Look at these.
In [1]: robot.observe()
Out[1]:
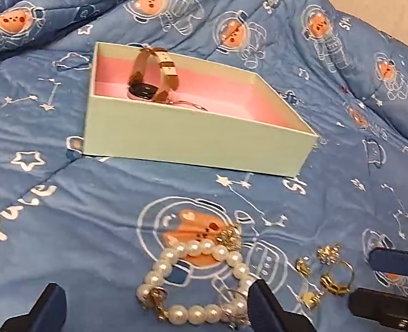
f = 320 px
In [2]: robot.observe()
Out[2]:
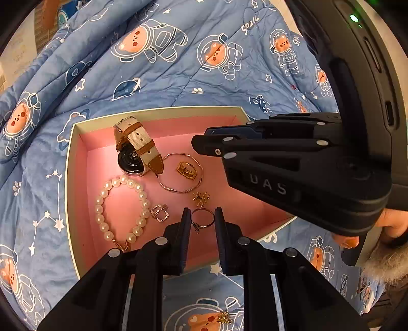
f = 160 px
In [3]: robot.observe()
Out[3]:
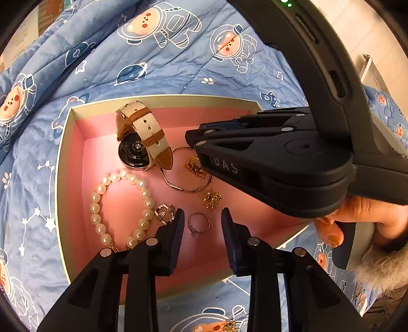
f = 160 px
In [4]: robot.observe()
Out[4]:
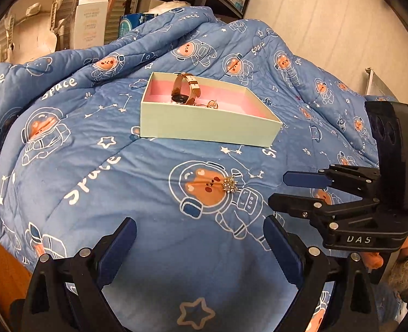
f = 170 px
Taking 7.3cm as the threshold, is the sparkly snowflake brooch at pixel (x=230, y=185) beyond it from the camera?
Yes.
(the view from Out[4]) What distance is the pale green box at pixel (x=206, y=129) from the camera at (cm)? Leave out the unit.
21.0
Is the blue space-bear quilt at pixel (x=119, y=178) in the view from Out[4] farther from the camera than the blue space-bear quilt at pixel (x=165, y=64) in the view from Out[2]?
No.
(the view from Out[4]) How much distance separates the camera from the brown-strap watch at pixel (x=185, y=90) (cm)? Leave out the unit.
29.9
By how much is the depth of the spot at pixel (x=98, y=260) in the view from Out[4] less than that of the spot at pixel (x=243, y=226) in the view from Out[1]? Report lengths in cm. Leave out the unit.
15.7
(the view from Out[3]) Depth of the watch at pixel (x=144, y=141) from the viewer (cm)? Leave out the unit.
9.6
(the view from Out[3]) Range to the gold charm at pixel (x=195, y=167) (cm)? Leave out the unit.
15.3
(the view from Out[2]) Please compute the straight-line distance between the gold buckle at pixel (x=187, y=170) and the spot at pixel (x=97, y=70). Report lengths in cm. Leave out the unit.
19.7
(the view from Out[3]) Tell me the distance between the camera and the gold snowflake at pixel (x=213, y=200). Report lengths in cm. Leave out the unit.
14.9
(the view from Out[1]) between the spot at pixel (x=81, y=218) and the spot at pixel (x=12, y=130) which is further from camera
spot at pixel (x=12, y=130)
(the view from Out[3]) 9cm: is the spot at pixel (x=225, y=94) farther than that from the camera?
Yes.
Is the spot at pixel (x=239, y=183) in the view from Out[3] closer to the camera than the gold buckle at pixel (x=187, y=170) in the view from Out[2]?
Yes.
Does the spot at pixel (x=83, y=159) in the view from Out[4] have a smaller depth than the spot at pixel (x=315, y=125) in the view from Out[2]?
No.
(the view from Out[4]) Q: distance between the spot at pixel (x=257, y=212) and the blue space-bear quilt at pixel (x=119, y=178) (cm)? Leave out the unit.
13.9
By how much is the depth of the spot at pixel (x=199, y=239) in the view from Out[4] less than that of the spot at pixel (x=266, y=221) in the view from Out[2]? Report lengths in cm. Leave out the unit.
5.0
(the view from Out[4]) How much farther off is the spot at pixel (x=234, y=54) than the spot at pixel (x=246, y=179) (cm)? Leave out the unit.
19.5
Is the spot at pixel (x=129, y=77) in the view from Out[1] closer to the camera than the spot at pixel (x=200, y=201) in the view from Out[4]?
No.
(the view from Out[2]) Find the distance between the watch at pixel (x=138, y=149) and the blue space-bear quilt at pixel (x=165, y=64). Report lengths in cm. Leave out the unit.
17.4
